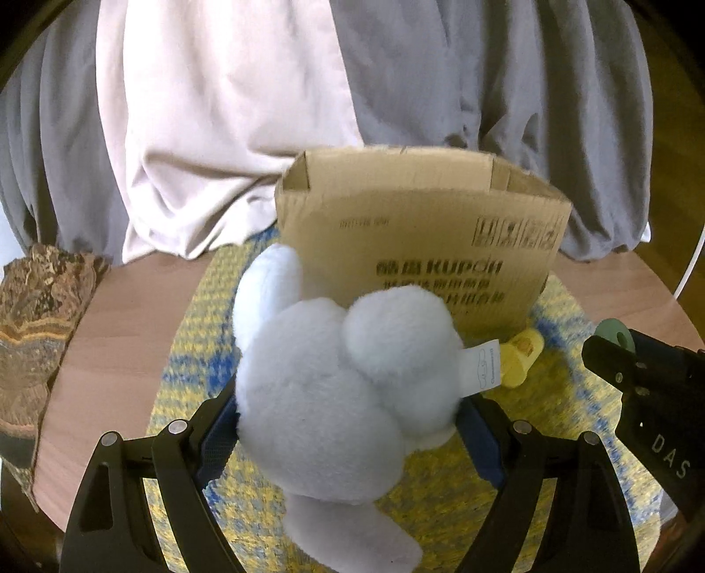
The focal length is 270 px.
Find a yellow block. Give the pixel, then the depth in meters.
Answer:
(521, 357), 0.193 meters

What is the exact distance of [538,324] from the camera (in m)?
0.259

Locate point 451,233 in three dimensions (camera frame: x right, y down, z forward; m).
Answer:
(0.071, -0.046, 0.178)

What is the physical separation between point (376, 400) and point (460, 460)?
15.1 centimetres

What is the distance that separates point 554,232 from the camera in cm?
17.0

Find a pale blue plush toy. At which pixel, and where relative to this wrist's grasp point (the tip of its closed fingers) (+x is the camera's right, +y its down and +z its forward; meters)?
(335,388), offset (-0.004, -0.009, -0.054)

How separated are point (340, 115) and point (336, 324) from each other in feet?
1.554

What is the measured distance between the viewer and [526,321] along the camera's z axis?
0.264 metres

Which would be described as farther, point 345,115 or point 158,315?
point 345,115

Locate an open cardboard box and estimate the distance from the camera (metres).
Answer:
(418, 247), 0.186 metres

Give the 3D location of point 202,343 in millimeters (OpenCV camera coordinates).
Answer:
(-164, 49, 269)

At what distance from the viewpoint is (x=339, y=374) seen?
78mm

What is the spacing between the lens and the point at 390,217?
171 mm

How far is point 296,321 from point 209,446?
50 millimetres

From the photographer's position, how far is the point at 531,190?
0.686ft

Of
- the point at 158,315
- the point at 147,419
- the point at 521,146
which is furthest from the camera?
the point at 521,146

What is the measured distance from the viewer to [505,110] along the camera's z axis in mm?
302

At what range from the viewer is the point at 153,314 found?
315mm

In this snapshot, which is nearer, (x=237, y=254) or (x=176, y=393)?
(x=176, y=393)

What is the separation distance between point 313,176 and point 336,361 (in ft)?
0.859
